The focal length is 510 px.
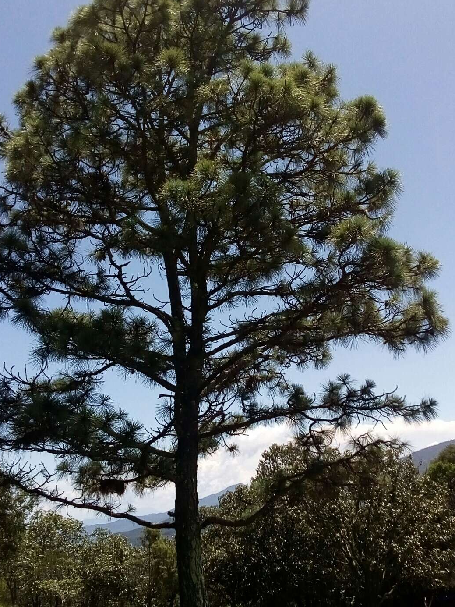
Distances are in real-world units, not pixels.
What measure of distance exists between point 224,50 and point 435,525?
2535 centimetres

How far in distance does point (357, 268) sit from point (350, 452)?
2.75 m

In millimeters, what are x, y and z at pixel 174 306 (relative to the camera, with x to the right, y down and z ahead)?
(-822, 59, 7929)

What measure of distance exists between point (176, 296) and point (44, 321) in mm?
2292

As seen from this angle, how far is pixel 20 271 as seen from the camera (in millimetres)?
7277

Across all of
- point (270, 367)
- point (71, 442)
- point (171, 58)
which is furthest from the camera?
point (270, 367)

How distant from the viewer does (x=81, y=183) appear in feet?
25.1

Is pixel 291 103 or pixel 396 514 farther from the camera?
pixel 396 514

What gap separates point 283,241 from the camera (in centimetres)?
624

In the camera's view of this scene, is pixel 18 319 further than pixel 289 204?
No

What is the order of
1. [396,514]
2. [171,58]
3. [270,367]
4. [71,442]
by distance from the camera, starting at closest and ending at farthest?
[71,442] → [171,58] → [270,367] → [396,514]

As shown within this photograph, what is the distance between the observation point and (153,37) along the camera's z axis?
813cm

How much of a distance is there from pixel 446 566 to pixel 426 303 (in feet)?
85.8

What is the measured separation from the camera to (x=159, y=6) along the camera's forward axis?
792 cm

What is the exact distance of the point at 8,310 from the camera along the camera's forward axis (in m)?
7.17

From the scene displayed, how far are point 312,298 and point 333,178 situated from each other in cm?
228

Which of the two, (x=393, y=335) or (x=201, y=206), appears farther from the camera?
(x=393, y=335)

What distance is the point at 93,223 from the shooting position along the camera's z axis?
26.1ft

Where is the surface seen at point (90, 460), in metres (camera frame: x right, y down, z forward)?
(-1.81, 2.08, 6.64)

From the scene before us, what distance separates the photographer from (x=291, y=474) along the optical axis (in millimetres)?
7506

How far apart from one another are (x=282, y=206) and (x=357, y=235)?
1028mm

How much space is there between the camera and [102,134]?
286 inches

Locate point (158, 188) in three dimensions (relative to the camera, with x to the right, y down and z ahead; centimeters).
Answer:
(-103, -171, 784)
